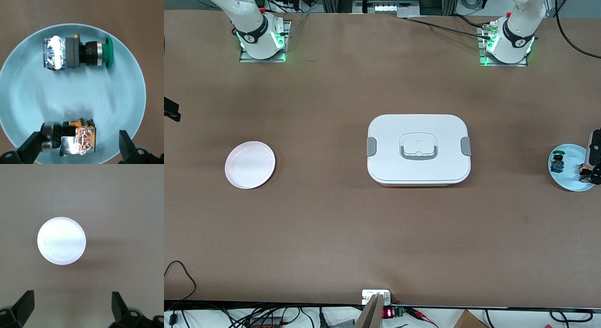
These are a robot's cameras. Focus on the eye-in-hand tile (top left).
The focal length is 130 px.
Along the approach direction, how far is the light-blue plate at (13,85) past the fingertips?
0.010 metres.

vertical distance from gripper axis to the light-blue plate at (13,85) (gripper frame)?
Up: 0.059 metres.

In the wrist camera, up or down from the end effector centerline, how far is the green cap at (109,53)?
Up: 0.097 metres.

